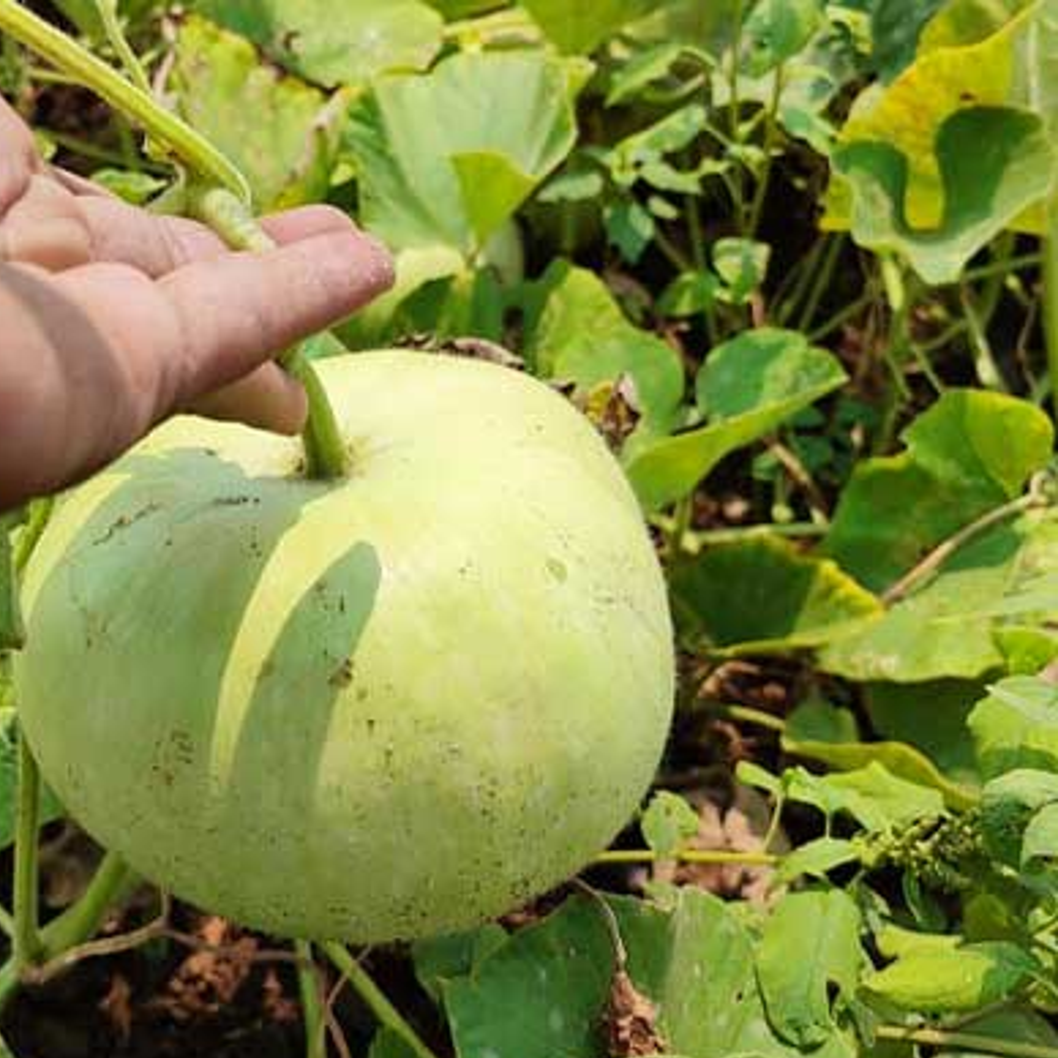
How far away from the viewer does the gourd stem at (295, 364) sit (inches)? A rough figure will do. 32
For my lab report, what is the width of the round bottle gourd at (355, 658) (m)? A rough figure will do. 0.18
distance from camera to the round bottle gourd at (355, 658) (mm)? 811
